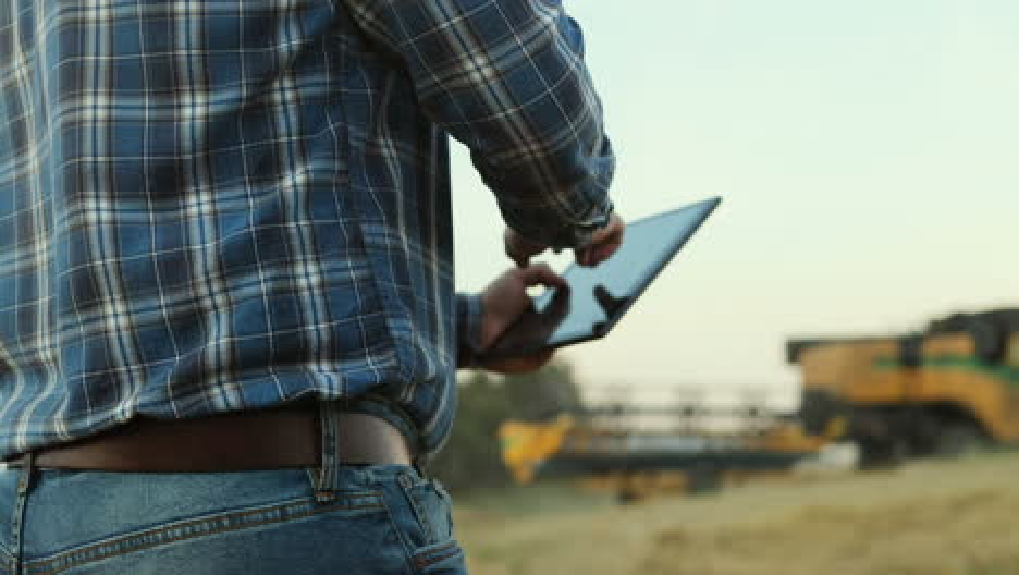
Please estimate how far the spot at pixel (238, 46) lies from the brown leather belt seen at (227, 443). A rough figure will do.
~26 cm
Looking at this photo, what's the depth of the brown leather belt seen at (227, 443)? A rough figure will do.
~125 cm
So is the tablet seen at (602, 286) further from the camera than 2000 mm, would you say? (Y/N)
N
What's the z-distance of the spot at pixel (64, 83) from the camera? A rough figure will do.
~130 cm
